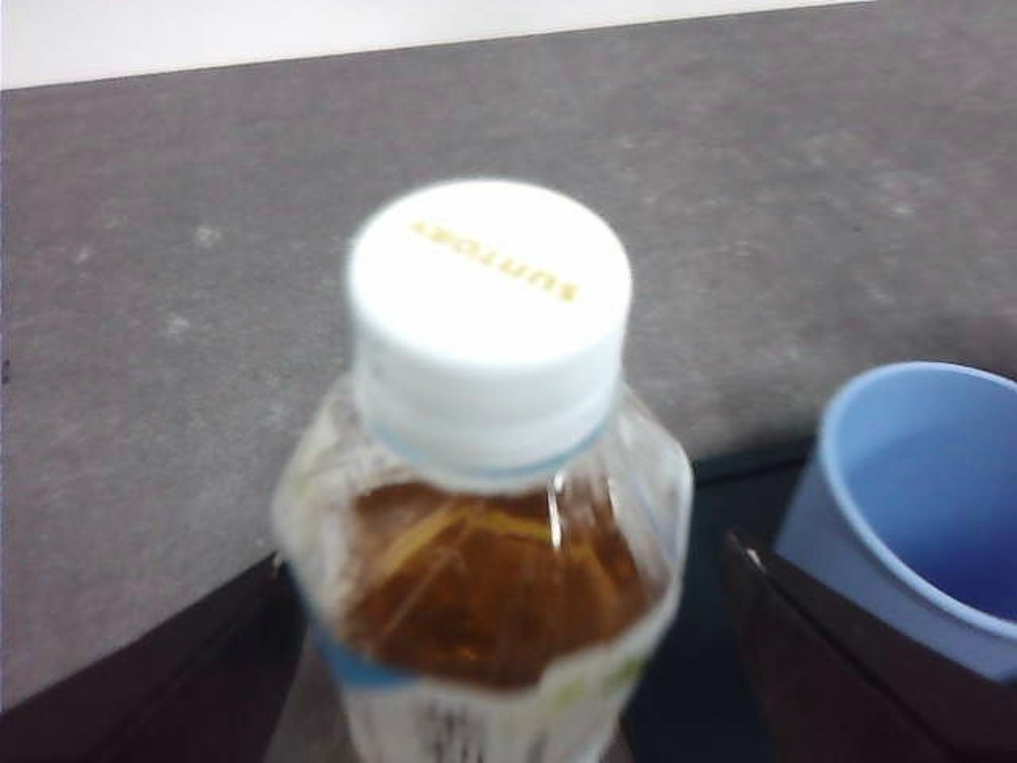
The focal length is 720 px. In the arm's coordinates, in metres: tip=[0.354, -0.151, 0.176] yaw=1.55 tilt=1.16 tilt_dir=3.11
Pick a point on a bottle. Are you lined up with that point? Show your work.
Bottle: pixel (482, 507)
Spot straight below the gripper: (526, 556)
Error right in the picture ≈ -0.007 m
Error up in the picture ≈ -0.011 m (measured in the arm's xy plane; from this camera angle, the point appears above the landing spot)
Picture right, in the arm's axes = (cos(yaw), sin(yaw)) = (cos(1.55), sin(1.55)) = (0.021, 1.000)
Picture up, in the arm's axes = (-sin(yaw), cos(yaw)) = (-1.000, 0.021)
Move = error right × picture right + error up × picture up = -0.007 × (0.021, 1.000) + (-0.011) × (-1.000, 0.021) = (0.011, -0.007) m
Goal = tip + move = (0.354, -0.151) + (0.011, -0.007) = (0.365, -0.158) m
Length of the move = √(0.011² + (-0.007)²) = 0.013 m
Lined up (within 0.02 m)? 0.013 < 0.02, so yes
